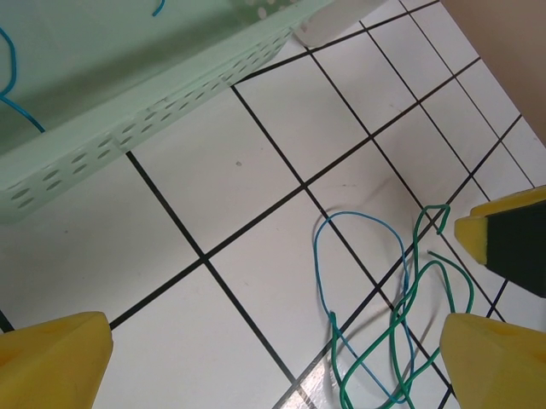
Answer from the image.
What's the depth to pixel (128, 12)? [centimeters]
24.4
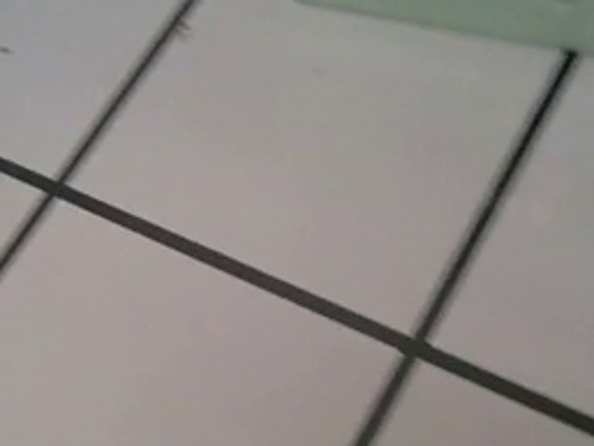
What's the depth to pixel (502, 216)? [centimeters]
20.9
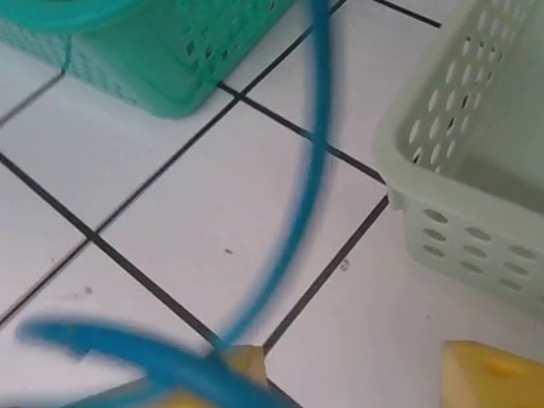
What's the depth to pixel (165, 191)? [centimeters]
27.7
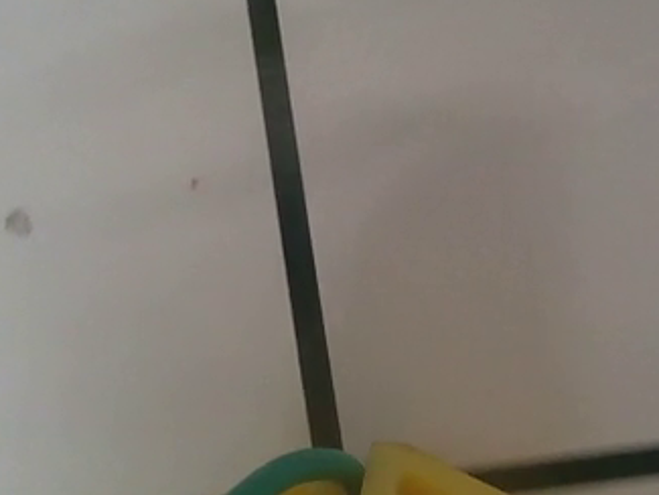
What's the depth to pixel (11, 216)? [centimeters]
10.8
